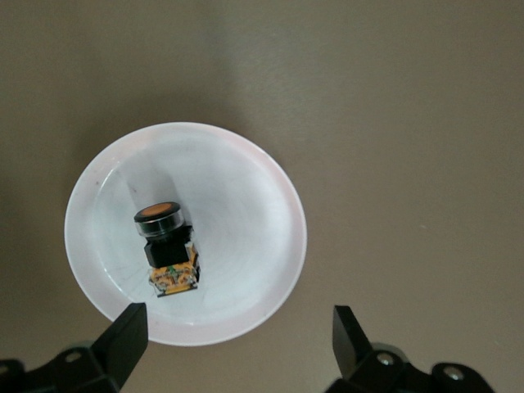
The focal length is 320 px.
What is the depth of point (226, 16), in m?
0.227
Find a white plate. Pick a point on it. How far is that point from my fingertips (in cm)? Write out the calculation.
Where the fingertips would meet: pixel (243, 313), depth ≈ 16.4 cm
White plate: pixel (239, 200), depth ≈ 25.6 cm
Forward = object depth − fingertip depth = 25.6 − 16.4 = 9.2 cm
Right of the fingertips ≈ -0.9 cm
Down from the fingertips ≈ -5.8 cm
Straight-line distance = √(forward² + right² + down²) = √(9.2² + (-0.9)² + (-5.8)²) = 10.9 cm
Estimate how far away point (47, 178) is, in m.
0.242
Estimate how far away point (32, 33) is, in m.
0.218
